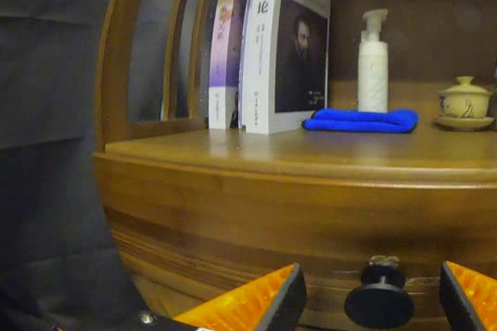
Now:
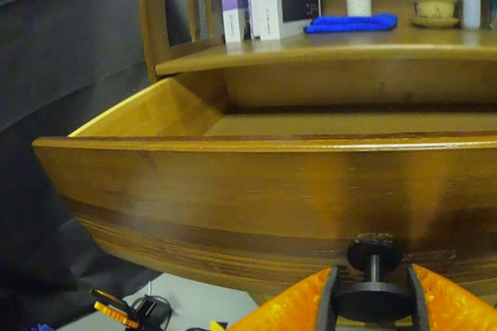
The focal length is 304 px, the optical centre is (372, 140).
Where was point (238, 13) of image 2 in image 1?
[226, 92]
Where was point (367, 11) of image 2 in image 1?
[382, 105]
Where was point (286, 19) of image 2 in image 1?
[279, 107]
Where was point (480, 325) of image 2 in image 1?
on the gripper
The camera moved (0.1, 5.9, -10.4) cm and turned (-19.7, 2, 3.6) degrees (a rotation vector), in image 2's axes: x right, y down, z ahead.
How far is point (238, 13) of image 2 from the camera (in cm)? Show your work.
In image 1: (226, 92)
Lens distortion: too large to triangulate
Estimated depth ≈ 42.8 cm
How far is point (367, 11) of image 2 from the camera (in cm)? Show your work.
In image 1: (382, 105)
Lens distortion: too large to triangulate
Estimated depth ≈ 50.3 cm
